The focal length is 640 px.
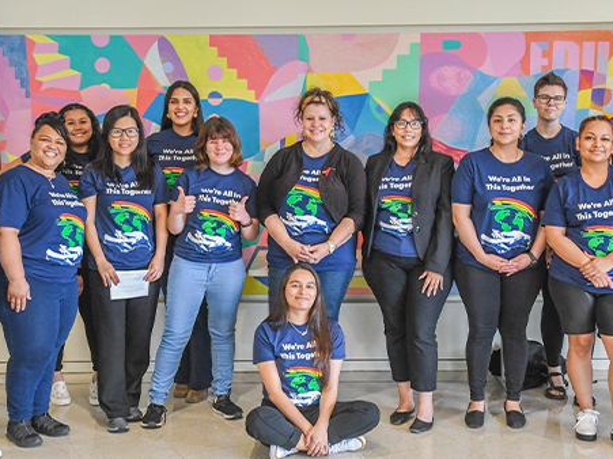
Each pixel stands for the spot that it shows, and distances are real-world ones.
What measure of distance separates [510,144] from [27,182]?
83.5 inches

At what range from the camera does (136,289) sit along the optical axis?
2.99 m

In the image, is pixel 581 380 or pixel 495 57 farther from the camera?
pixel 495 57

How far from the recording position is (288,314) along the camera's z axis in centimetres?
281

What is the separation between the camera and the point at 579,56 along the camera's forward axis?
12.2ft

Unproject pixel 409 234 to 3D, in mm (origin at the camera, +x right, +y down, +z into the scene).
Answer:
(481, 22, 2951)

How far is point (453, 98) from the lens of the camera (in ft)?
12.4

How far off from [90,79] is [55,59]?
0.78 ft

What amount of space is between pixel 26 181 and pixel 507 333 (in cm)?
224

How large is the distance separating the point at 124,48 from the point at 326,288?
1.96 m

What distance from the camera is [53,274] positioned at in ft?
9.10

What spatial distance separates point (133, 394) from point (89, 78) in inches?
74.2

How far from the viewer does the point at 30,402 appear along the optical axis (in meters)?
2.90

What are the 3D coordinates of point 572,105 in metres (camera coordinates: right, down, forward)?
(1.60, -0.75, 3.77)

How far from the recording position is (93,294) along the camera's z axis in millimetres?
2985

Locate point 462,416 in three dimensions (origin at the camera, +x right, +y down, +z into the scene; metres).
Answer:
(0.79, 0.94, 3.17)

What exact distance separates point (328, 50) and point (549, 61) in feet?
4.34

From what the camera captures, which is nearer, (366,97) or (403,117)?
(403,117)

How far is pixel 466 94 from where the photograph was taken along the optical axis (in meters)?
3.78

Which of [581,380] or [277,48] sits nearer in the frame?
[581,380]

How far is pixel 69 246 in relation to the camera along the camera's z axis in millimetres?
2801
